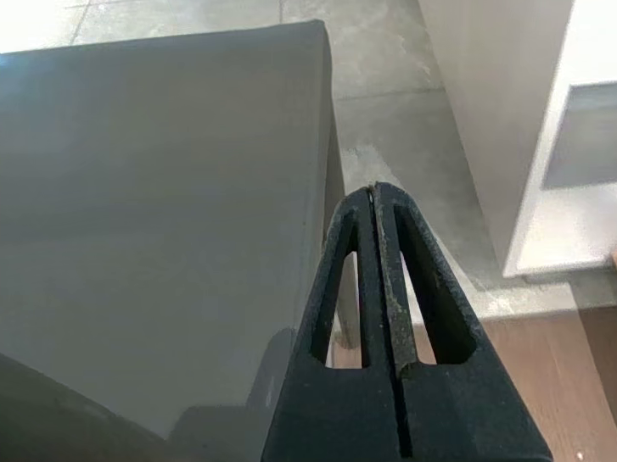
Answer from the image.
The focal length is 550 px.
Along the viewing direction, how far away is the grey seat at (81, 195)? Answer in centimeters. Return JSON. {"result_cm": 35.6}
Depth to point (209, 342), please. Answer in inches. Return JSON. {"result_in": 11.1}
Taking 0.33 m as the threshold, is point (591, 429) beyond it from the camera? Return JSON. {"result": true}
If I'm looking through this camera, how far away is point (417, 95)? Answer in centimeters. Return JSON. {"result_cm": 128.1}
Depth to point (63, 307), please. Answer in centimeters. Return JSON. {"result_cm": 30.7}
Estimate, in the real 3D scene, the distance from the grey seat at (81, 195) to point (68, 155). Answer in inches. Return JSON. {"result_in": 1.6}
